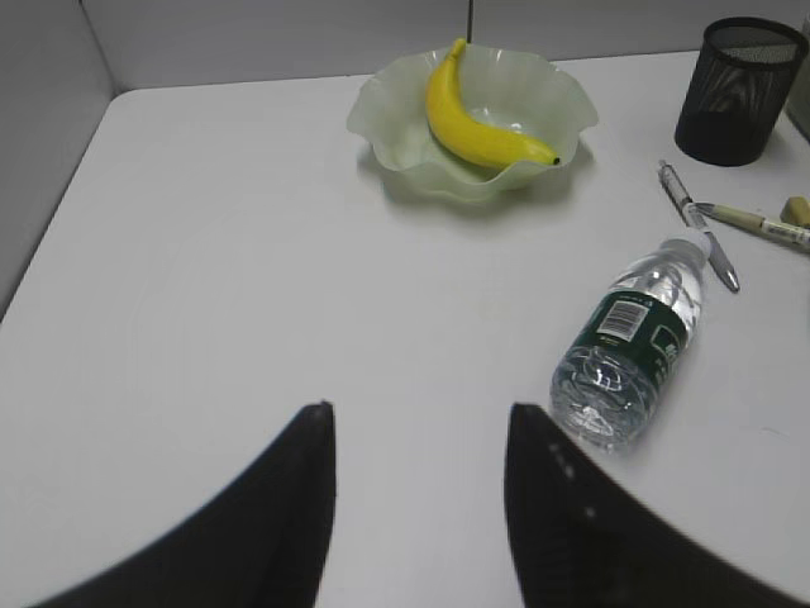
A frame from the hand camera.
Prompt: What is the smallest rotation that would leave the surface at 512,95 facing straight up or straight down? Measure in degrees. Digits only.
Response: 61

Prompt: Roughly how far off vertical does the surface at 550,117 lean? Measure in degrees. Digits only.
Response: 36

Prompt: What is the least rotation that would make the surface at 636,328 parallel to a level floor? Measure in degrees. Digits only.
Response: 3

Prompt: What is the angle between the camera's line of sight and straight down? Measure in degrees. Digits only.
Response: 41

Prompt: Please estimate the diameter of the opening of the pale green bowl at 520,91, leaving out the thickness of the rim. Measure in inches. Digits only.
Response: 7.5

